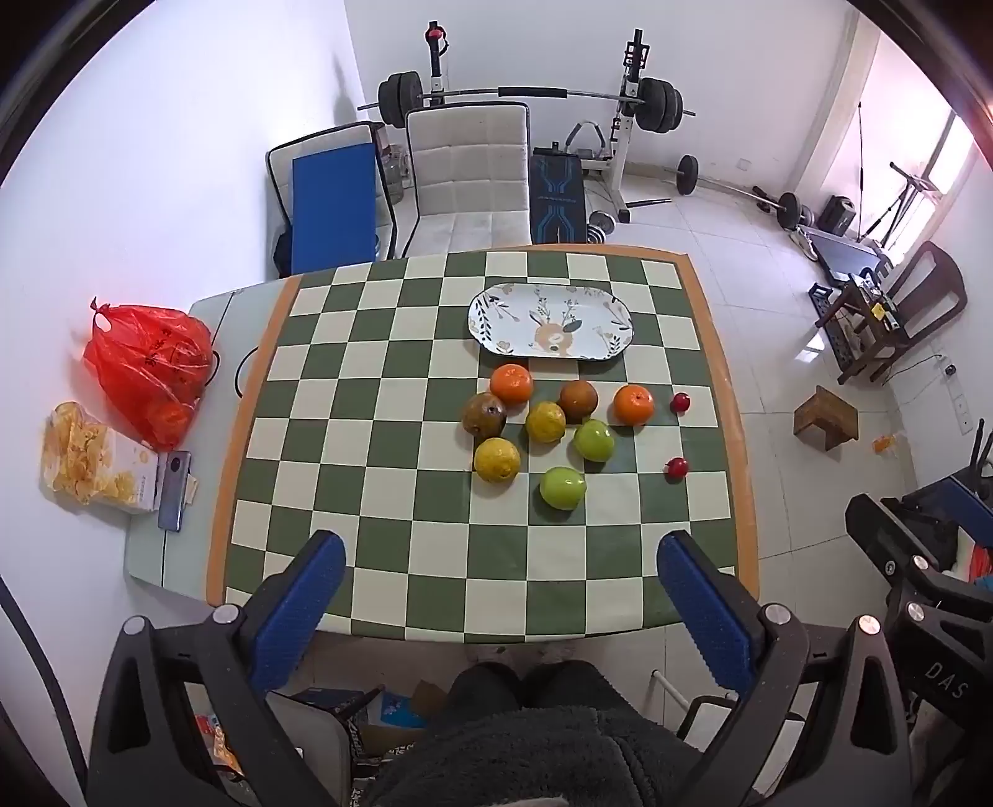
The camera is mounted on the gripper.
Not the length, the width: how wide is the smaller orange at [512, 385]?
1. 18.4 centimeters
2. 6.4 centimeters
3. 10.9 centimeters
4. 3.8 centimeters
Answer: 2. 6.4 centimeters
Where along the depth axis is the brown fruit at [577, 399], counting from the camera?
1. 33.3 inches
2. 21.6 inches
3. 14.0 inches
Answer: 2. 21.6 inches
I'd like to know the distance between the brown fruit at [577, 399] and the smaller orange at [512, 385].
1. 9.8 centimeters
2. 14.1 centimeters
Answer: 1. 9.8 centimeters
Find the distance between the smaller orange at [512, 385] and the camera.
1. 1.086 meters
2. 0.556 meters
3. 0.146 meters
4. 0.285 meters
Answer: 2. 0.556 meters
